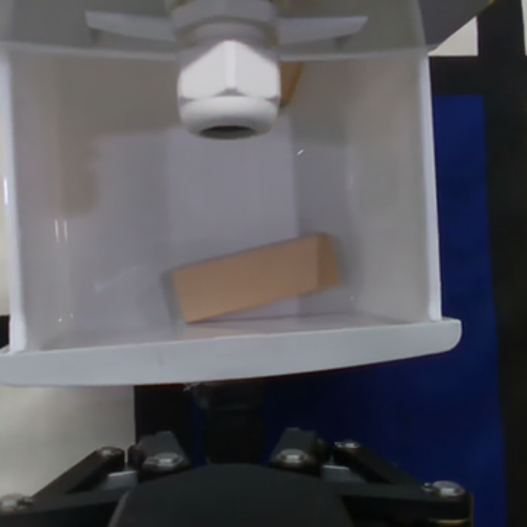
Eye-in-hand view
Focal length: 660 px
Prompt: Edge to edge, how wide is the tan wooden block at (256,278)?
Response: I'd estimate 2.7 centimeters.

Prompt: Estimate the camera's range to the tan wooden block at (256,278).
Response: I'd say 31.8 centimeters.

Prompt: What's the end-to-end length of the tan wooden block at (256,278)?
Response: Approximately 8.1 centimeters.

